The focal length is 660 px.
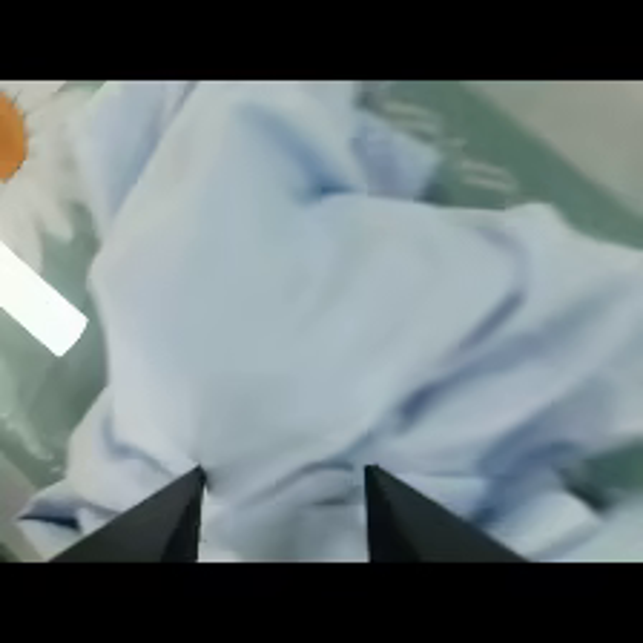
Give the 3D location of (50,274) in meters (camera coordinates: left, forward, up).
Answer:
(0.117, 0.336, 0.043)

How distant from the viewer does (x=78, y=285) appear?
0.330 meters

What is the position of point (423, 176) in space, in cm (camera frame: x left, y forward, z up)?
(-5.4, 24.5, 6.7)

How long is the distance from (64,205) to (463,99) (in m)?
0.193

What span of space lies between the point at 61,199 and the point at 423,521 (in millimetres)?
248

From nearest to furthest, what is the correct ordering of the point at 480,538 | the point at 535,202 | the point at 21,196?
the point at 480,538 → the point at 535,202 → the point at 21,196

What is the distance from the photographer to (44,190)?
1.068 ft

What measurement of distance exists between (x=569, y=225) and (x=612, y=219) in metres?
0.013

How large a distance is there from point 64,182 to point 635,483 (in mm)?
279

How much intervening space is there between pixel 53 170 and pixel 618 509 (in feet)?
0.945

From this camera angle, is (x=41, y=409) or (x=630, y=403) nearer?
(x=630, y=403)

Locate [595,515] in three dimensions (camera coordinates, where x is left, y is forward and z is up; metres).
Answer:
(-0.119, 0.248, -0.060)

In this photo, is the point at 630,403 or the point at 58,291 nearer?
the point at 630,403

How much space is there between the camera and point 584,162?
22.2 cm

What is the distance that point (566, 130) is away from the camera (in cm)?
22.3

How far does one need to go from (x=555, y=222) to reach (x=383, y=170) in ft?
0.214

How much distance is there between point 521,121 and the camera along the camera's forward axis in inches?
8.97

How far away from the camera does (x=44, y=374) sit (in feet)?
1.162

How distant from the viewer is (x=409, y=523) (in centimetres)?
15.3

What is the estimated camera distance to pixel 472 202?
24.1 cm

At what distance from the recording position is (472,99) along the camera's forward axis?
23.3cm

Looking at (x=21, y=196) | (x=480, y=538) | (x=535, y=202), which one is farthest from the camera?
(x=21, y=196)

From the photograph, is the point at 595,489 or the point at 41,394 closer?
the point at 595,489
